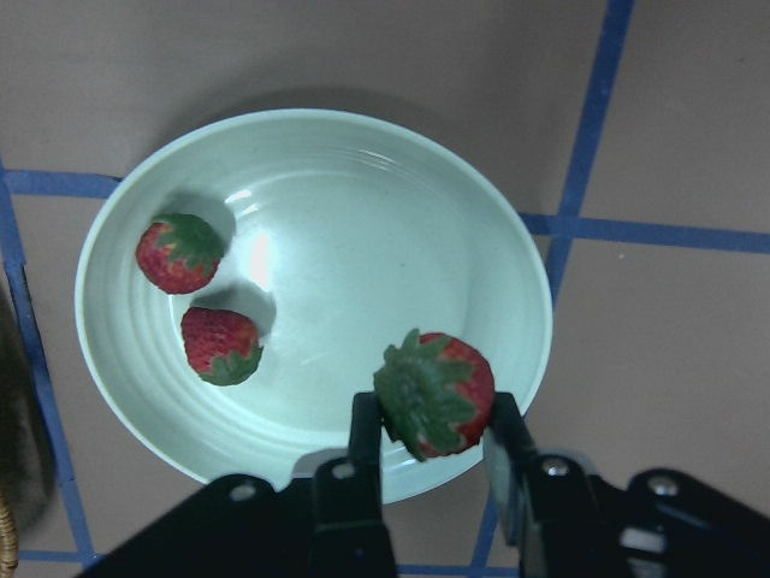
**Hey, how wide's the strawberry at x=434, y=384 in cm? A rough figure will do. Tell me briefly.**
Width-wise, the strawberry at x=434, y=384 comes in at 3 centimeters.

